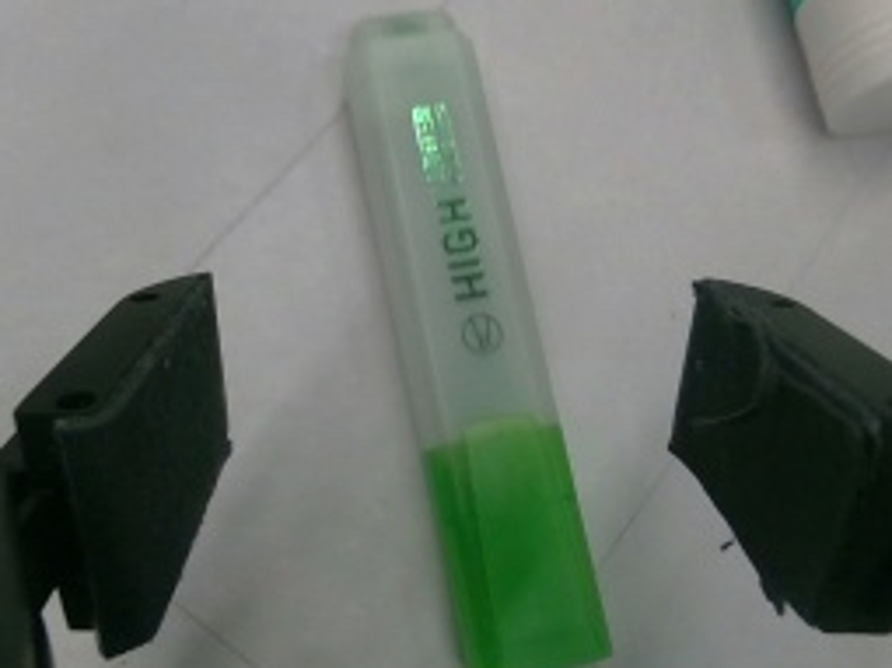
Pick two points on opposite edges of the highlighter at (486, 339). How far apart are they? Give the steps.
True span ≈ 2.3 cm
Edges: (402, 359), (535, 329)
Span in the image = √((535 − 402)² + (359 − 329)²) = 136 px
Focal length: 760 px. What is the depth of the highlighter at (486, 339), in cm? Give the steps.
Distance from the camera = focal length × true span ÷ span in the image = 760 × 2.3 ÷ 136 = 12.9 cm
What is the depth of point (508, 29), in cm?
15.5
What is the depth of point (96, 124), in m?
0.142
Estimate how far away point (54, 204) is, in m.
0.138
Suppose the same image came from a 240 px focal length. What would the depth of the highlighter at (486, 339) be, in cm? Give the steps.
Distance from the camera = focal length × true span ÷ span in the image = 240 × 2.3 ÷ 136 = 4.1 cm
